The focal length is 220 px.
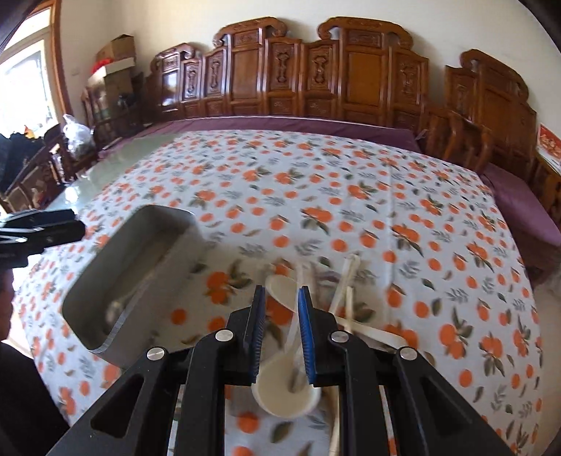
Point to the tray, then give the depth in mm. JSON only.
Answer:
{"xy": [101, 284], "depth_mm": 230}

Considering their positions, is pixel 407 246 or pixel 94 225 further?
pixel 94 225

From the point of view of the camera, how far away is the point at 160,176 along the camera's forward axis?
0.480 m

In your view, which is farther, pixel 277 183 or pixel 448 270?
pixel 277 183

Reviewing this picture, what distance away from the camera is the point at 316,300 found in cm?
22.8

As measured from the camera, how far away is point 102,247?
0.231 meters

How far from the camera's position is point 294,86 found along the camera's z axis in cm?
109.6

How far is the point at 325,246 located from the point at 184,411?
261mm

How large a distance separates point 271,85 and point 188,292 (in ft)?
4.211

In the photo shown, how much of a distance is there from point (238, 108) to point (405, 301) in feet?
4.670

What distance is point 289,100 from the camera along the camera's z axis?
1145 millimetres

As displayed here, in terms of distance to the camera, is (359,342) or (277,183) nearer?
(359,342)

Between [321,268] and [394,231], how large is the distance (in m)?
0.131

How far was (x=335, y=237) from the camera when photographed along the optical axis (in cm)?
29.6

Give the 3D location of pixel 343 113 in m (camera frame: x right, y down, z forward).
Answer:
(0.341, -0.622, 1.072)

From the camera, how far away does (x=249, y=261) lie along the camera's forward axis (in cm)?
27.5

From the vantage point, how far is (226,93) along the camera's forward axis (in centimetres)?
125.3

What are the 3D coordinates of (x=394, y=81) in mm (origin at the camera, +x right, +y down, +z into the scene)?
(586, -774, 873)

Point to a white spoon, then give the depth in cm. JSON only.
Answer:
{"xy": [287, 389], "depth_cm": 14.9}
